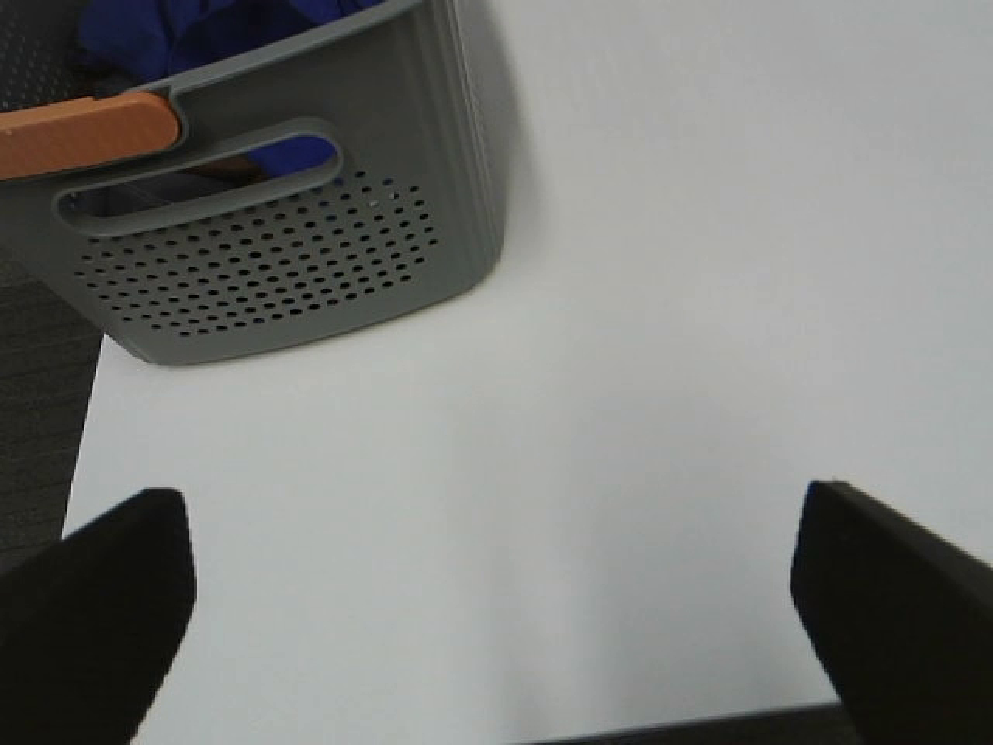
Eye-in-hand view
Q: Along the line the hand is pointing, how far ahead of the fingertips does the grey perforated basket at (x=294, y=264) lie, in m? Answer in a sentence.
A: The remaining forward travel before the fingers are even with the grey perforated basket at (x=294, y=264) is 0.266 m.
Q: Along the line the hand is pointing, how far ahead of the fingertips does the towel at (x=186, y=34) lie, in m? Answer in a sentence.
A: The remaining forward travel before the fingers are even with the towel at (x=186, y=34) is 0.386 m.
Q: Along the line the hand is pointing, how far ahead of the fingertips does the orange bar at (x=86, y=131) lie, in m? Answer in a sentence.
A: The remaining forward travel before the fingers are even with the orange bar at (x=86, y=131) is 0.190 m.
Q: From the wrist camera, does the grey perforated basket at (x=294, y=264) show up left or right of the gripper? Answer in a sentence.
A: Measured against the claw, the grey perforated basket at (x=294, y=264) lies left.
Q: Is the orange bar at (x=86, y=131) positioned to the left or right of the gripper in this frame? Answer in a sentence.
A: The lateral correction needed for the orange bar at (x=86, y=131) is to the left.
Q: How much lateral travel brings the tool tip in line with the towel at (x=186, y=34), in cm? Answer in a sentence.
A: Centering the tool tip on the towel at (x=186, y=34) calls for a sideways translation of 17.4 cm left.
